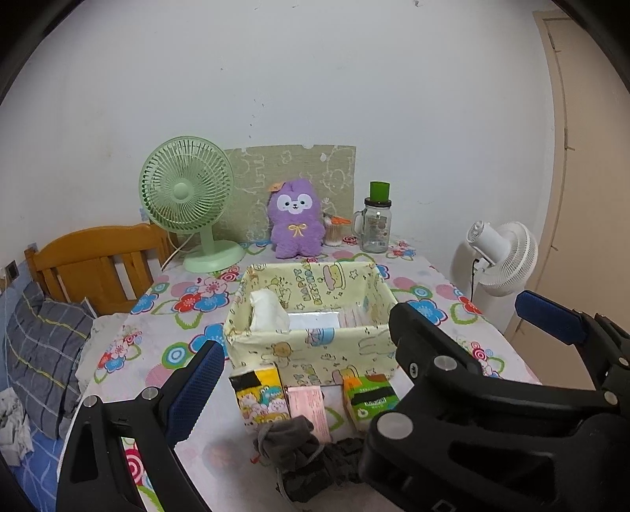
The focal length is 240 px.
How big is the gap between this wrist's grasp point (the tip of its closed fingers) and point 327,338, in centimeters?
10.9

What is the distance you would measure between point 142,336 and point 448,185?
95.3 centimetres

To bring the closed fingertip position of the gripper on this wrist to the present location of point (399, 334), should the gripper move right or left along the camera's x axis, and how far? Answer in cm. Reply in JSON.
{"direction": "right", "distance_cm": 3.5}

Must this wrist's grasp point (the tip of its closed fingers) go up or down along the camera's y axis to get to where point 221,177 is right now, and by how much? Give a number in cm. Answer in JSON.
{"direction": "up", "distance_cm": 23.3}

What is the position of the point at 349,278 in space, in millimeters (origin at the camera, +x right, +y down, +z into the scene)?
(50, 6, 372)

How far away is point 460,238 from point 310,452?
91.2 cm

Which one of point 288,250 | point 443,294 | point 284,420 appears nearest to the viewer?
point 284,420

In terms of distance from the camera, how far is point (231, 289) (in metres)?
0.48

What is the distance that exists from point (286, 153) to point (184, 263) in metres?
0.41

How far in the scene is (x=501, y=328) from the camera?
116.8cm

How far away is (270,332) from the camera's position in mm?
229

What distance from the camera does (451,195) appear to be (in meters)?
0.74

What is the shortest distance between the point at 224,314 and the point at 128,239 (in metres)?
0.52

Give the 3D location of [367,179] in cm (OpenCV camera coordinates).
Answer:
(15.1, -28.8, 68.2)

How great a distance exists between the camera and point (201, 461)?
0.18 meters

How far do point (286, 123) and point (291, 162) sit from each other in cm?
11.8

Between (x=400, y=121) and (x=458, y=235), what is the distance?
1.573 ft

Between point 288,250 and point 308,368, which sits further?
point 288,250

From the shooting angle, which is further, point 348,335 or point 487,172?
point 487,172

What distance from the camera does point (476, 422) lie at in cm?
4.4

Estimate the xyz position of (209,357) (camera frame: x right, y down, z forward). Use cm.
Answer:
(-4.7, 3.6, 9.4)

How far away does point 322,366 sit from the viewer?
257 millimetres

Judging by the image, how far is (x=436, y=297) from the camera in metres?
0.45

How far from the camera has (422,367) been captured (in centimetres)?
6.7

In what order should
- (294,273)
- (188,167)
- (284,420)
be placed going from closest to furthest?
(284,420)
(294,273)
(188,167)

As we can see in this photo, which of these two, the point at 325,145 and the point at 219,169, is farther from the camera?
the point at 325,145

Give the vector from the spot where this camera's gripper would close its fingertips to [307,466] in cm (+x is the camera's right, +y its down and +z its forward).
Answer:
(-0.9, 13.5, 3.6)
